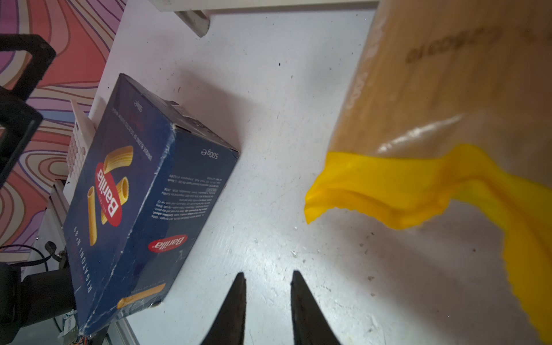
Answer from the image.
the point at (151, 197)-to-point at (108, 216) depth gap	3.1 cm
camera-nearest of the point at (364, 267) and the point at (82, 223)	the point at (364, 267)
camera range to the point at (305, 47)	18.2 cm
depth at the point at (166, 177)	14.9 cm
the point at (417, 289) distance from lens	11.9 cm
